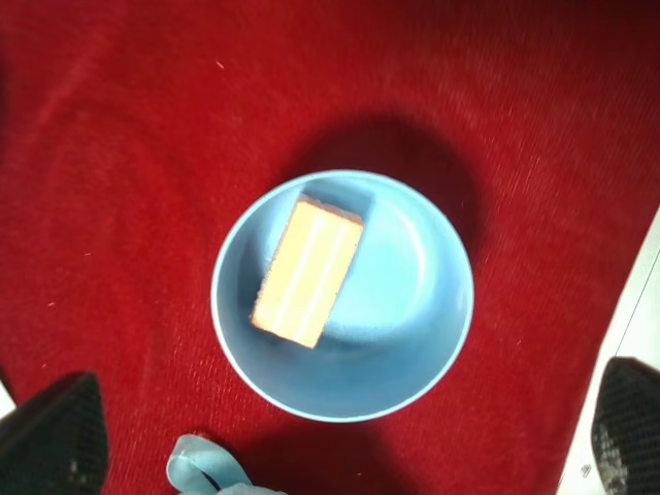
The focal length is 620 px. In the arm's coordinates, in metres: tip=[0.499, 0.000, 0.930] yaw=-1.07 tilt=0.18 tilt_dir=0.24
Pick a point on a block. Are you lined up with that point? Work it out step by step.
Block: at (317, 248)
Where the gripper would land: (323, 231)
Error right in the image ≈ -0.003 m
Error up in the image ≈ -0.008 m
Image right, in the arm's axes = (cos(yaw), sin(yaw)) = (cos(-1.07), sin(-1.07)) = (0.480, -0.877)
Image up, in the arm's axes = (-sin(yaw), cos(yaw)) = (0.877, 0.480)
Move = error right × image right + error up × image up = -0.003 × (0.480, -0.877) + (-0.008) × (0.877, 0.480) = (-0.008, -0.001) m
New position = tip + move = (0.499, 0.000) + (-0.008, -0.001) = (0.491, -0.001) m
Length of the move = √((-0.008)² + (-0.001)²) = 0.008 m
Lined up (within 0.02 m)? 0.008 < 0.02, so yes
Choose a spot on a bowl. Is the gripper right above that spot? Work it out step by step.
Bowl: at (395, 334)
Where the gripper would land: (323, 231)
Error right in the image ≈ 0.038 m
Error up in the image ≈ -0.062 m
Image right, in the arm's axes = (cos(yaw), sin(yaw)) = (cos(-1.07), sin(-1.07)) = (0.480, -0.877)
Image up, in the arm's axes = (-sin(yaw), cos(yaw)) = (0.877, 0.480)
Move = error right × image right + error up × image up = 0.038 × (0.480, -0.877) + (-0.062) × (0.877, 0.480) = (-0.036, -0.063) m
New position = tip + move = (0.499, 0.000) + (-0.036, -0.063) = (0.463, -0.063) m
Length of the move = √((-0.036)² + (-0.063)²) = 0.073 m
Lined up (within 0.02 m)? 0.073 ≥ 0.02, so no
